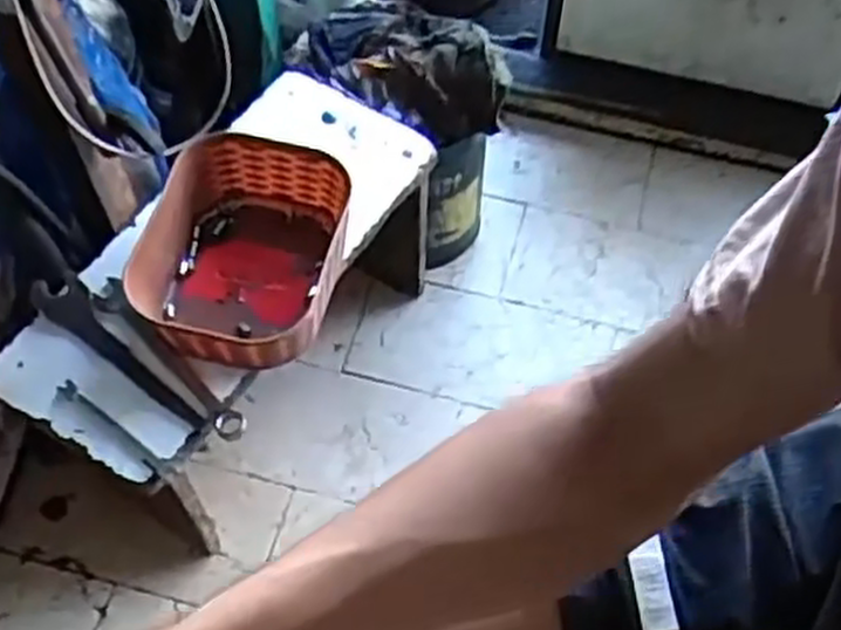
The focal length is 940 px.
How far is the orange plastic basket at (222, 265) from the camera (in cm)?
84.8
